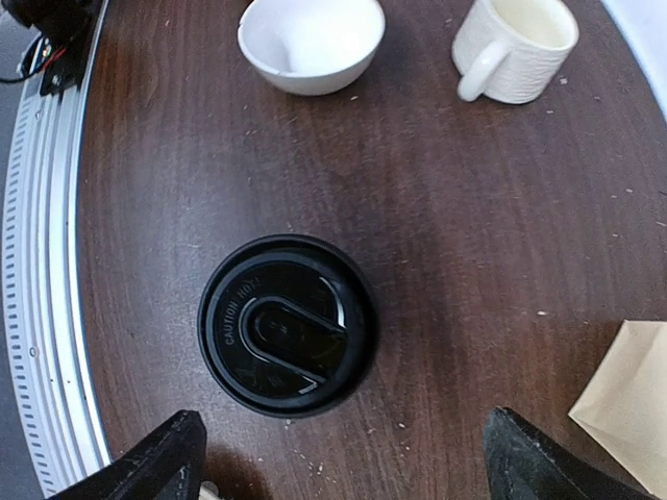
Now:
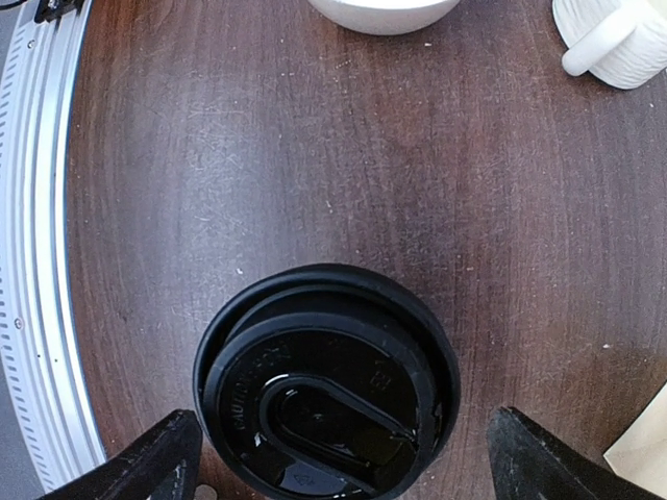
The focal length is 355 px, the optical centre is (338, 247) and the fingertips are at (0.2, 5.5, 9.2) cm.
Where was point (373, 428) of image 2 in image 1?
[320, 333]
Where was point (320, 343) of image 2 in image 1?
[278, 272]
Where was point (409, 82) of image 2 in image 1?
[342, 128]
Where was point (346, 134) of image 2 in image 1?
[298, 172]
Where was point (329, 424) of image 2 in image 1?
[291, 334]
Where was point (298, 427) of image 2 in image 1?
[269, 336]
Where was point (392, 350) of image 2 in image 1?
[321, 271]
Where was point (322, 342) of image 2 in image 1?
[279, 272]
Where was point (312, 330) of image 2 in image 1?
[272, 264]
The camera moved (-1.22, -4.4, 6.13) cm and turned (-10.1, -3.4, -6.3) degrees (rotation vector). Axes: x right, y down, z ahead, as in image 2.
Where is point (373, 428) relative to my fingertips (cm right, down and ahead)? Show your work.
Match in image 1: (320, 333)
Lens distortion: too large to triangulate
Depth ≈ 9.3 cm
Right of the camera ≈ 1.0 cm
Down from the camera ≈ 5.2 cm
Offset = (right, down, depth) - fingertips = (1.0, 5.2, 9.3) - (0.2, 5.5, 9.2) = (0.8, -0.3, 0.1) cm
Would the fingertips close on that exact spot? yes
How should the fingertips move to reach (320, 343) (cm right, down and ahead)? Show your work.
Match in image 1: (278, 272)
Lens distortion: small
Without the rotation = (278, 272) rotated by (10.1, 3.4, 6.3) degrees = (300, 204)
Shift in y = 204 - 343 = -139 px
Pixels from centre = 204 - 247 = -43 px
Depth = (focal length × move down - pixels from centre × move ahead) / shift = (355 × (-4.4) - (-43) × 6.13) / (-139) = (-1562 - (-263.59)) / (-139) = -1298.41 / (-139) = 9.3 cm
Right of the camera = (x - centre x) × depth / focal length = (320 - 338) × 9.3 / 355 = -0.5 cm
Down from the camera = (y - centre y) × depth / focal length = (343 - 247) × 9.3 / 355 = 2.5 cm
Offset = (right, down, depth) - fingertips = (-0.5, 2.5, 9.3) - (0.2, 5.5, 9.2) = (-0.7, -3.0, 0.1) cm
Would the fingertips close on that exact spot? no
